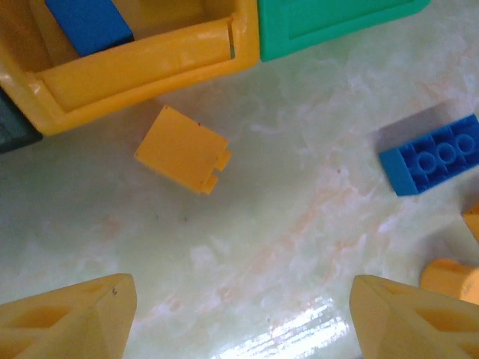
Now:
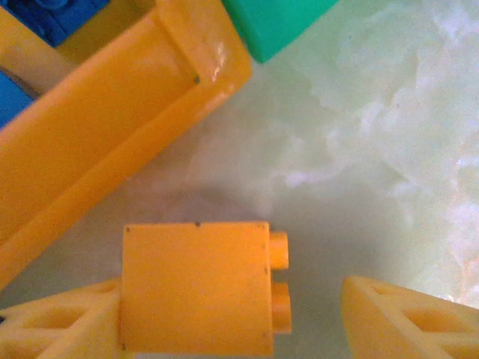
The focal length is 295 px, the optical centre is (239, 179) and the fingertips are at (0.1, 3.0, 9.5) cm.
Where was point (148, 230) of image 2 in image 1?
[176, 114]
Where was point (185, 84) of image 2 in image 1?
[227, 57]
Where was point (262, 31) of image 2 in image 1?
[269, 46]
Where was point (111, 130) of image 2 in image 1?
[177, 66]
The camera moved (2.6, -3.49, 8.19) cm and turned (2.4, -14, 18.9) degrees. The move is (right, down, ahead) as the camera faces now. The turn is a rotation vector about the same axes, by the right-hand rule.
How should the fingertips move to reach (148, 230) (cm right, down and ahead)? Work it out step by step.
Match in image 1: (176, 114)
Lens distortion: small
With the camera's turn undone = (176, 114) rotated by (-2.4, 14, -18.9) degrees = (233, 140)
Shift in y = 140 - 230 = -90 px
Pixels from centre = 140 - 179 = -39 px
Depth = (focal length · move down - pixels from centre · move ahead) / shift = (295 · (-3.49) - (-39) · 8.19) / (-90) = (-1029.55 - (-319.41)) / (-90) = -710.14 / (-90) = 7.9 cm
Right of the camera = (x - centre x) · depth / focal length = (148 - 239) · 7.9 / 295 = -2.4 cm
Down from the camera = (y - centre y) · depth / focal length = (230 - 179) · 7.9 / 295 = 1.4 cm
From the fingertips = (right, down, depth) - fingertips = (-2.4, 1.4, 7.9) - (0.1, 3.0, 9.5) = (-2.5, -1.6, -1.6) cm
Between the fingers? no
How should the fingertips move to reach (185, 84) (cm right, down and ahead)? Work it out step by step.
Match in image 1: (227, 57)
Lens distortion: small
With the camera's turn undone = (227, 57) rotated by (-2.4, 14, -18.9) degrees = (261, 69)
Shift in x = 261 - 185 = 76 px
Pixels from centre = 261 - 239 = 22 px
Depth = (focal length · move right - pixels from centre · move ahead) / shift = (295 · 2.6 - 22 · 8.19) / 76 = (767 - 180.18) / 76 = 586.82 / 76 = 7.7 cm
Right of the camera = (x - centre x) · depth / focal length = (185 - 239) · 7.7 / 295 = -1.4 cm
Down from the camera = (y - centre y) · depth / focal length = (84 - 179) · 7.7 / 295 = -2.5 cm
From the fingertips = (right, down, depth) - fingertips = (-1.4, -2.5, 7.7) - (0.1, 3.0, 9.5) = (-1.5, -5.5, -1.8) cm
Between the fingers? no
